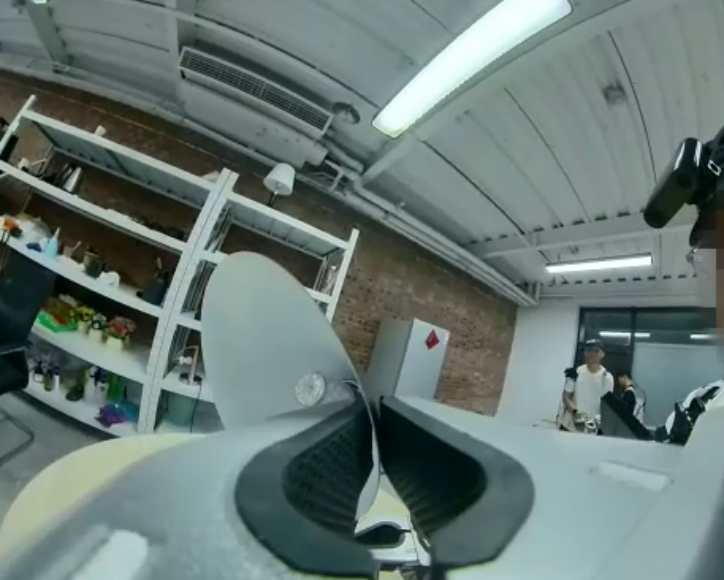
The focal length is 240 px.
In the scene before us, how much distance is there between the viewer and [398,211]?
7.221 feet

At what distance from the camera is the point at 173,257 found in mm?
1632

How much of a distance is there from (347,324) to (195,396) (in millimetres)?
1493

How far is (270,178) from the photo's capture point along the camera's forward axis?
1453 mm

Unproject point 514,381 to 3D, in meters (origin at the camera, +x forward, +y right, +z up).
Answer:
(3.569, 2.623, -1.599)

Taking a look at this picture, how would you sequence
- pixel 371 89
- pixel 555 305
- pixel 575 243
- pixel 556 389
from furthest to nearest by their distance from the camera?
pixel 555 305 → pixel 556 389 → pixel 575 243 → pixel 371 89

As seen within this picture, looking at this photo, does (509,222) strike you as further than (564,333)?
No

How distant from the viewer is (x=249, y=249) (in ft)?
6.337

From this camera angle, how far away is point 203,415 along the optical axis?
5.055 feet

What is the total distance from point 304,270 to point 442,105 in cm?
169.8

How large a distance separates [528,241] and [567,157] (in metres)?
1.189

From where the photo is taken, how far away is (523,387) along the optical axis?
3.403m

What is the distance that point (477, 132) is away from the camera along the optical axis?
4.687 feet

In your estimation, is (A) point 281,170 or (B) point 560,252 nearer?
(A) point 281,170

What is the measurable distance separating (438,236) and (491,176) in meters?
0.821

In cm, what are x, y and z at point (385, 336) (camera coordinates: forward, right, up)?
(231.2, 23.3, -46.1)

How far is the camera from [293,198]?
2.148m

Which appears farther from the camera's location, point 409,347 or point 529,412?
point 529,412

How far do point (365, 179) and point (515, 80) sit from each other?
1.473 metres

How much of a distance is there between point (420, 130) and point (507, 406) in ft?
14.137

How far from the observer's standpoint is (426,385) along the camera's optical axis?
2.096 meters

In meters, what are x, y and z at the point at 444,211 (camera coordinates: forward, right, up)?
(2.577, 0.947, 0.905)

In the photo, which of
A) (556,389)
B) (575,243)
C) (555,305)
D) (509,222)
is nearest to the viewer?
(575,243)
